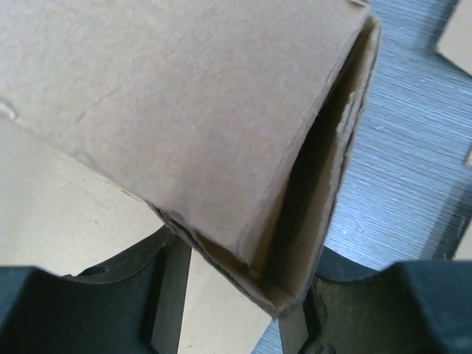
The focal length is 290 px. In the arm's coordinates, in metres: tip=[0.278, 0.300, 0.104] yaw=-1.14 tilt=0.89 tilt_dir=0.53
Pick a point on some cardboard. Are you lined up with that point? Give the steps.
Cardboard: pixel (454, 44)
Where the gripper would land if lowered vertically: (243, 202)
Gap right in the picture: about 0.149 m
Gap up in the picture: about 0.110 m
Picture right, in the arm's axes = (cos(yaw), sin(yaw)) = (cos(-1.14), sin(-1.14)) = (0.418, -0.909)
Picture up, in the arm's axes = (-sin(yaw), cos(yaw)) = (0.909, 0.418)
Move = gap right * picture right + gap up * picture up = 0.149 * (0.418, -0.909) + 0.110 * (0.909, 0.418) = (0.162, -0.089) m
Target = tip + move = (0.278, 0.300) + (0.162, -0.089) = (0.440, 0.211) m
Distance to move = sqrt(0.162^2 + (-0.089)^2) = 0.185 m
Lined up (within 0.02 m)? 0.185 >= 0.02, so no
